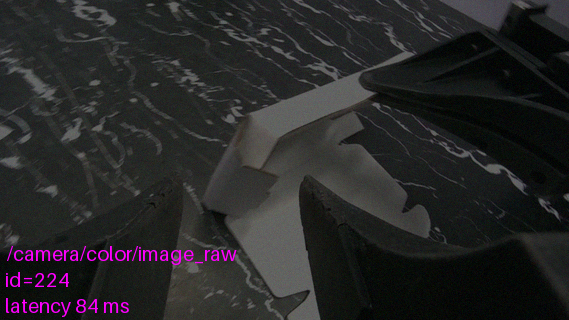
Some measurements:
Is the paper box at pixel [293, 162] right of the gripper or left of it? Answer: Right
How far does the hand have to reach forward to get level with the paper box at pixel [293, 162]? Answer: 7.9 centimeters
